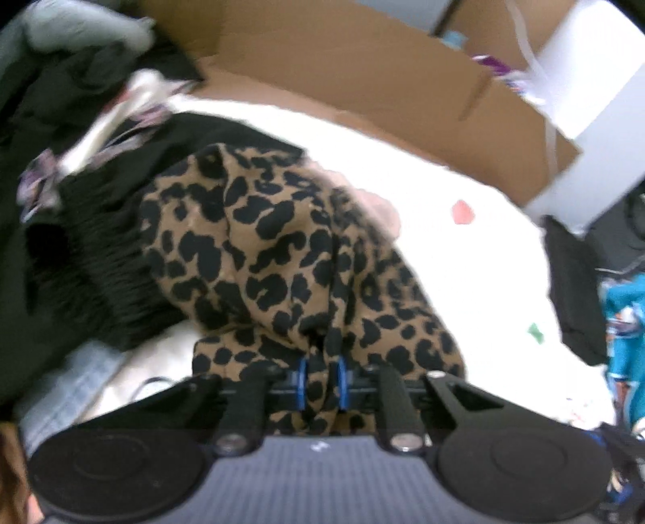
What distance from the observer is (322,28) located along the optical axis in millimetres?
376

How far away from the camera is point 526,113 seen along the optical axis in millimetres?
370

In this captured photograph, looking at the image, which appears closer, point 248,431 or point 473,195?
point 248,431

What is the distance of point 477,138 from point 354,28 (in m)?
0.30

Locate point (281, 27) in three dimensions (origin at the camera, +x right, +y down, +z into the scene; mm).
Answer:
(-75, -448, 385)

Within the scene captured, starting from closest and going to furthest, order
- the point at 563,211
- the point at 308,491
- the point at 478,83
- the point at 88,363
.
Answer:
the point at 308,491
the point at 88,363
the point at 478,83
the point at 563,211

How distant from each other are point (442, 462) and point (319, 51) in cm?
58.0

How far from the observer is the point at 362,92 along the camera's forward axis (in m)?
0.47

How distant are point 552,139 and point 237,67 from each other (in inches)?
24.96

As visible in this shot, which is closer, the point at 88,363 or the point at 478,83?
the point at 88,363

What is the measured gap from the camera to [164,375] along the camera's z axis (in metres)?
0.26

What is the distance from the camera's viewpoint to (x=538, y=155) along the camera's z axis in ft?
1.40

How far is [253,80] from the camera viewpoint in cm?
48.9

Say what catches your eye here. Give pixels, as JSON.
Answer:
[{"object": "black ribbed garment", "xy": [105, 282]}]

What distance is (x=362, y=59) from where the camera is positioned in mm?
414

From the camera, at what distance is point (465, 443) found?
5.4 centimetres

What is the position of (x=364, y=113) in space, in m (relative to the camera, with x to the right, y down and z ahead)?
(0.078, -0.317, 0.507)

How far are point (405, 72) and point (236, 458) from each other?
1.824ft
